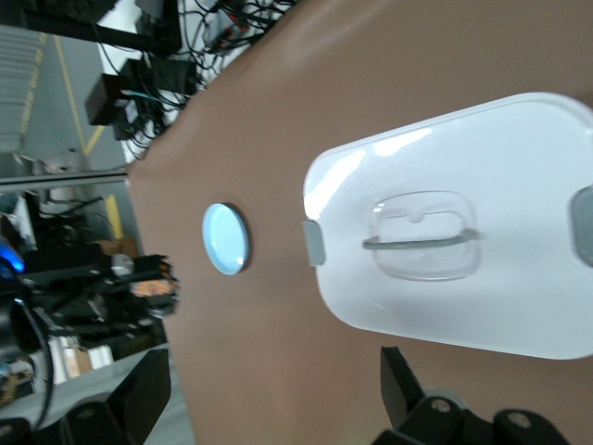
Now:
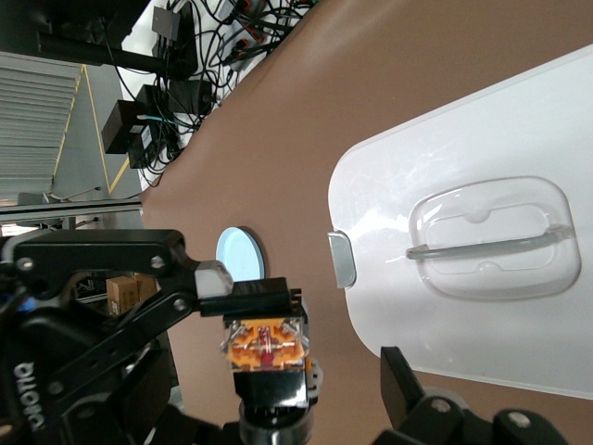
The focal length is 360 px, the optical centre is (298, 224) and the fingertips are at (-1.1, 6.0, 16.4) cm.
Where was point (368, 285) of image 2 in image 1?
[335, 264]
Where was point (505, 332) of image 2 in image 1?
[429, 303]
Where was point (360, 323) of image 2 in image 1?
[328, 294]
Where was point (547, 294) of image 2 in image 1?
[457, 277]
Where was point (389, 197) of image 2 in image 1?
[353, 196]
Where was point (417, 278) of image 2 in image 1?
[371, 261]
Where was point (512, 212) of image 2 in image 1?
[439, 217]
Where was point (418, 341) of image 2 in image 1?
[370, 309]
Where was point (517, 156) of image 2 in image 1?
[444, 175]
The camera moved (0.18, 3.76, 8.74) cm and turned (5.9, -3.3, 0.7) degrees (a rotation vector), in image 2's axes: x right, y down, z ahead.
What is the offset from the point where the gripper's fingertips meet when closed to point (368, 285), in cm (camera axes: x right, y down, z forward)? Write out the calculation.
Match in image 1: (335, 264)
Lens distortion: small
Corrected for the turn = (335, 264) rotated by (-5.9, 3.3, -0.7) degrees = (358, 302)
Disparity in y = 302 - 285 = 17 px
Pixels from centre = 302 - 224 = 78 px
Depth = (focal length * move down - pixels from centre * move ahead) / disparity = (360 * 3.76 - 78 * 8.74) / 17 = (1353.6 - 681.72) / 17 = 671.88 / 17 = 39.5 cm
Right of the camera = (x - centre x) * depth / focal length = (368 - 298) * 39.5 / 360 = 7.7 cm
Down from the camera = (y - centre y) * depth / focal length = (285 - 224) * 39.5 / 360 = 6.7 cm
From the fingertips = (right, down, depth) - fingertips = (7.7, 6.7, 39.5) - (-1.1, 6.0, 16.4) = (8.8, 0.7, 23.1) cm
Between the fingers? no
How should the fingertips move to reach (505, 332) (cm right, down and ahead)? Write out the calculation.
Match in image 1: (429, 303)
Lens distortion: small
Corrected for the turn = (429, 303) rotated by (-5.9, 3.3, -0.7) degrees = (458, 343)
Disparity in x = 458 - 505 = -47 px
Pixels from centre = 458 - 298 = 160 px
Depth = (focal length * move right - pixels from centre * move ahead) / disparity = (360 * 0.18 - 160 * 8.74) / (-47) = (64.8 - 1398.4) / (-47) = -1333.6 / (-47) = 28.4 cm
Right of the camera ~ 16.5 cm
Down from the camera ~ 8.7 cm
From the fingertips = (right, down, depth) - fingertips = (16.5, 8.7, 28.4) - (-1.1, 6.0, 16.4) = (17.6, 2.7, 12.0) cm
Between the fingers? no
